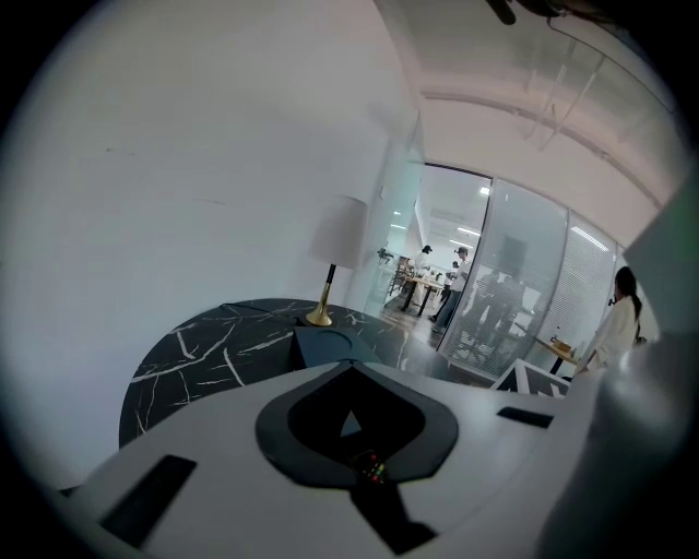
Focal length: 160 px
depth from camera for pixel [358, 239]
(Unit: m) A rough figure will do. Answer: ~0.41 metres
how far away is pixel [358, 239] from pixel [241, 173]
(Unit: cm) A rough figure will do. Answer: ~37 centimetres
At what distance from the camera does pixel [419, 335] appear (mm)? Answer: ~2459 millimetres
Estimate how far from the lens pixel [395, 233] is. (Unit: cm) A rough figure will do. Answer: ~154 centimetres
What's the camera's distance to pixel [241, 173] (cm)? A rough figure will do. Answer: ~35 centimetres
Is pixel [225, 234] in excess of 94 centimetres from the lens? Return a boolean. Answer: false
